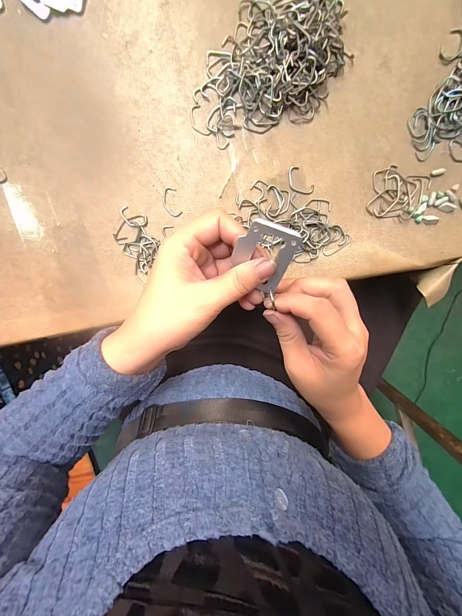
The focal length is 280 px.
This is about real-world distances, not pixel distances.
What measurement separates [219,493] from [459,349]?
1350 mm

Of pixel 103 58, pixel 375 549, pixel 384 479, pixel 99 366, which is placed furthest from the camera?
pixel 103 58

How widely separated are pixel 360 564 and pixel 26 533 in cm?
20.0

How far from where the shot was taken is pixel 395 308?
0.426 metres

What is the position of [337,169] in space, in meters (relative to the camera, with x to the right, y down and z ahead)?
(0.113, -0.147, 0.298)

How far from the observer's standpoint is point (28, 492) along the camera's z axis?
202 millimetres

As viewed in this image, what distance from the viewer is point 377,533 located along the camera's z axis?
17.0cm

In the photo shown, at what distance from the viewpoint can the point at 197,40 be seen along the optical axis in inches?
11.05

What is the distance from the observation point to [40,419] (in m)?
0.228

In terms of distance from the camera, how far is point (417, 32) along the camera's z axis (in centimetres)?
27.7

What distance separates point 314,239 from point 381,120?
0.135 meters

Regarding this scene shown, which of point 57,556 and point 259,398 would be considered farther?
point 259,398

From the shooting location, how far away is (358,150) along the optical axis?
29.5 centimetres

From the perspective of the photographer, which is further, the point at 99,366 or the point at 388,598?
the point at 99,366

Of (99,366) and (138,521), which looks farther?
(99,366)

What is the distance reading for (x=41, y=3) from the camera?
0.898ft

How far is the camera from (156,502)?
156mm

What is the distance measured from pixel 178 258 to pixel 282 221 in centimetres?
15.8

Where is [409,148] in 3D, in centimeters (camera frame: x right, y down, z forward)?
(18.6, -16.6, 29.3)

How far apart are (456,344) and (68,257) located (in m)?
1.378

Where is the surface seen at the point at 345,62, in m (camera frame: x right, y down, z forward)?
(0.114, -0.244, 0.280)

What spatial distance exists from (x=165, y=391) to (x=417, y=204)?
1.111 feet

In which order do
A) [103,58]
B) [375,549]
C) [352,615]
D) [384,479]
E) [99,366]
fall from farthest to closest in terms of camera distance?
[103,58]
[384,479]
[99,366]
[375,549]
[352,615]
